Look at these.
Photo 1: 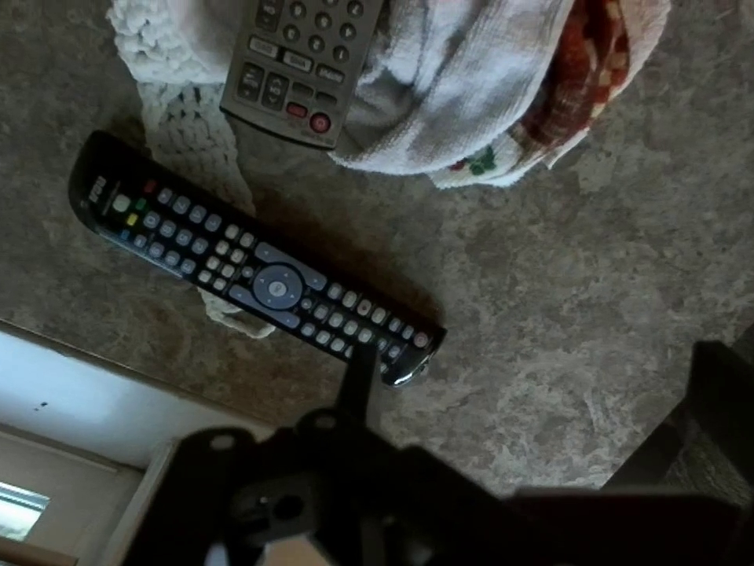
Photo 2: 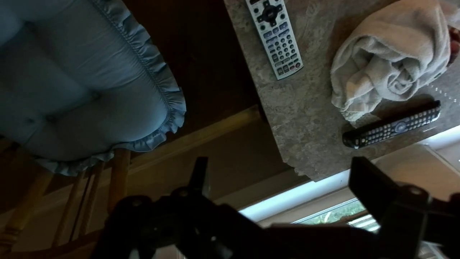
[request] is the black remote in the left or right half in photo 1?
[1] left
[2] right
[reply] 1
